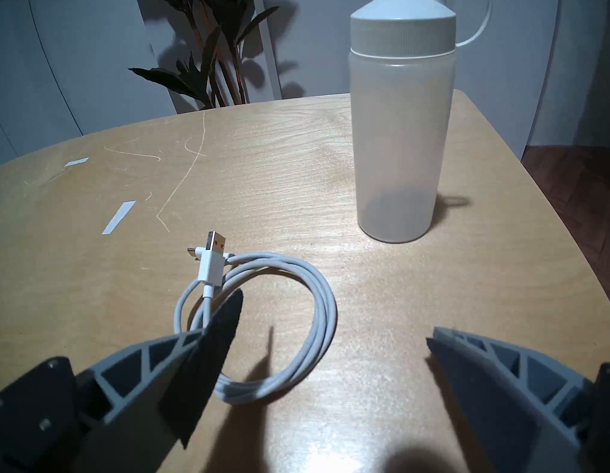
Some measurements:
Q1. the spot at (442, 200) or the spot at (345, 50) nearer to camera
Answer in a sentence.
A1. I'd say the spot at (442, 200).

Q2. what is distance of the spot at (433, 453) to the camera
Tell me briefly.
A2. 10.2 centimeters, roughly.

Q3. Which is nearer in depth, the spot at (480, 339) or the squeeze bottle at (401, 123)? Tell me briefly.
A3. Looks like the spot at (480, 339).

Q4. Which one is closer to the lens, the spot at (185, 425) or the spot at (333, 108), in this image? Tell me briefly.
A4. The spot at (185, 425).

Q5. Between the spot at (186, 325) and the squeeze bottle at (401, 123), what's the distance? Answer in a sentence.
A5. My estimate is 15.8 centimeters.

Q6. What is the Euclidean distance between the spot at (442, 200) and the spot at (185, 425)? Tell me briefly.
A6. Roughly 20.4 centimeters in a straight line.

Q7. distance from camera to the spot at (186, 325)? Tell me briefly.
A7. Around 16.9 centimeters.

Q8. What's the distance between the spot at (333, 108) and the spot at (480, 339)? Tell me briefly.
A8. About 33.5 centimeters, straight-line.

